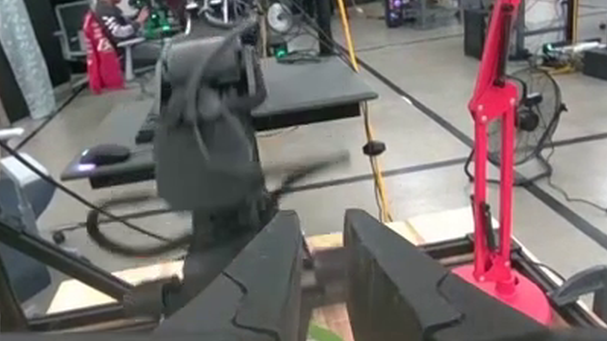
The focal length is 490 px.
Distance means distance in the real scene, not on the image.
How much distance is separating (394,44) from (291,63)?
16.743 feet

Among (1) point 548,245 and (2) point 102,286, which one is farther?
(1) point 548,245

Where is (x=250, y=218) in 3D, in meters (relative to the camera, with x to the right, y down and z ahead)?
(-0.039, 0.034, 0.354)

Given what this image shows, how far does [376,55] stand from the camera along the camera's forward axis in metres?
6.04

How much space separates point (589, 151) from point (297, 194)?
1772 millimetres

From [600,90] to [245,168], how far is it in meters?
4.31

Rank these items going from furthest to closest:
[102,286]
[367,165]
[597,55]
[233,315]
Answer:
[597,55] → [367,165] → [102,286] → [233,315]

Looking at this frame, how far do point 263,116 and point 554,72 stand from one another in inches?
160.06

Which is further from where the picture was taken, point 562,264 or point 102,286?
point 562,264

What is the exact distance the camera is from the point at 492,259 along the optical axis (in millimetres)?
643

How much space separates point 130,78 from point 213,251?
4980 mm

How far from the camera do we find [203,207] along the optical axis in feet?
1.11

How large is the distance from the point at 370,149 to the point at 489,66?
0.82 metres

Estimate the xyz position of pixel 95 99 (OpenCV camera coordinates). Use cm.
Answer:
(-237.1, -80.4, 542.7)

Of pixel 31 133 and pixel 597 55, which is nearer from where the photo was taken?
pixel 597 55

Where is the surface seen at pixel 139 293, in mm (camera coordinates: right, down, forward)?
(-128, 95, 381)

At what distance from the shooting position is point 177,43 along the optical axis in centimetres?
37.1

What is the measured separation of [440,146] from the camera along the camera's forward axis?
11.154 feet

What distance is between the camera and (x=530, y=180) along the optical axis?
9.168 ft

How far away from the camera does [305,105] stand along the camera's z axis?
117.2 centimetres

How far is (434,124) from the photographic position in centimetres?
379.4

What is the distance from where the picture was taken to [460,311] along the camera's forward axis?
6.5cm

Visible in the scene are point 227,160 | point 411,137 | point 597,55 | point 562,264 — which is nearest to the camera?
point 227,160
